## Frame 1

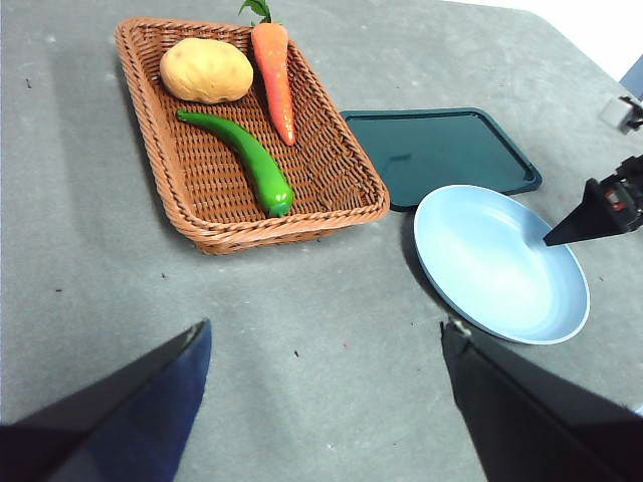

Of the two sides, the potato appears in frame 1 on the left.
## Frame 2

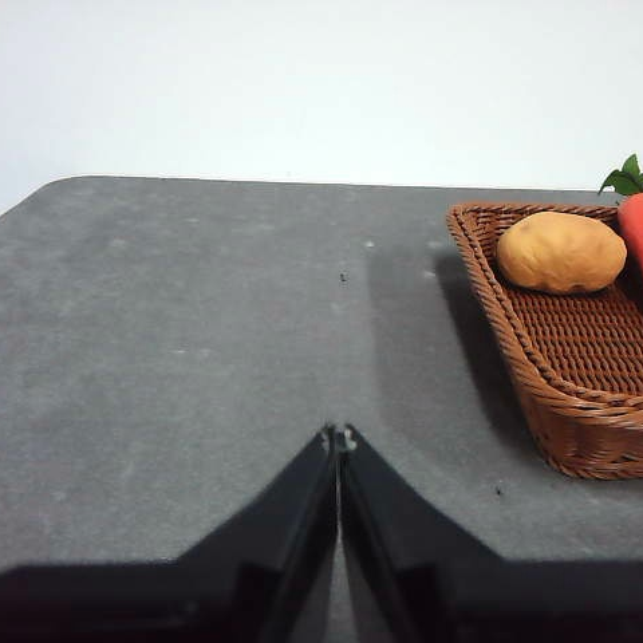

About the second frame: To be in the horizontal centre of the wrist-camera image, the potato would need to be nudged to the left.
